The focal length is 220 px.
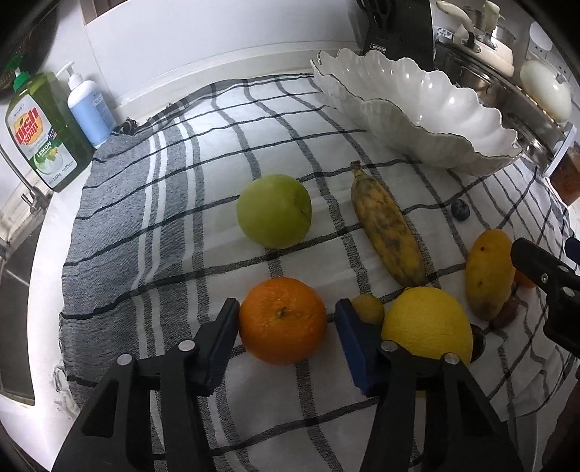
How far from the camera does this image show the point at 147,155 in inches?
8.96

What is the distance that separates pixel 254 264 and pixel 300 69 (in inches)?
16.54

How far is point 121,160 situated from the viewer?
0.751 ft

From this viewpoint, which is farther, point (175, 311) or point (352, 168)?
point (352, 168)

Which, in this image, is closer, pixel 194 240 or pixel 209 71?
pixel 194 240

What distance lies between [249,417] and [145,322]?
0.320ft

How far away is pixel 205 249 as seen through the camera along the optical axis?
6.24 inches

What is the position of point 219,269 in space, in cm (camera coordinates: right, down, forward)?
(-4.8, 1.6, 15.0)

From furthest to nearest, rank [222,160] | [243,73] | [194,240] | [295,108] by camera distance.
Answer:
[243,73] → [295,108] → [222,160] → [194,240]

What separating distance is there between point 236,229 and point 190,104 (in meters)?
0.26

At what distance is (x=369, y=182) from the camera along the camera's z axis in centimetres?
15.2

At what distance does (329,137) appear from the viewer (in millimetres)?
217

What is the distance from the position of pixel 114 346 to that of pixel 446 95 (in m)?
0.52

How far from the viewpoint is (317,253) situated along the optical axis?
0.15 metres

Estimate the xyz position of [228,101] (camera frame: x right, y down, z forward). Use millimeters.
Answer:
(-88, -218, 276)

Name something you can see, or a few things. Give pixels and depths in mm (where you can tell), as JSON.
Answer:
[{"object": "banana", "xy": [388, 225], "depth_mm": 135}, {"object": "mango", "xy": [489, 275]}, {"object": "orange", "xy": [283, 320], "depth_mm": 96}, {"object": "checked cloth", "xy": [181, 181], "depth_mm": 197}, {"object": "lemon", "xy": [428, 325], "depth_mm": 83}, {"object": "green apple", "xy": [274, 210], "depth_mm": 124}]

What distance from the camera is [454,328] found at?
0.08 m

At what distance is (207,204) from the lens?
0.18 m
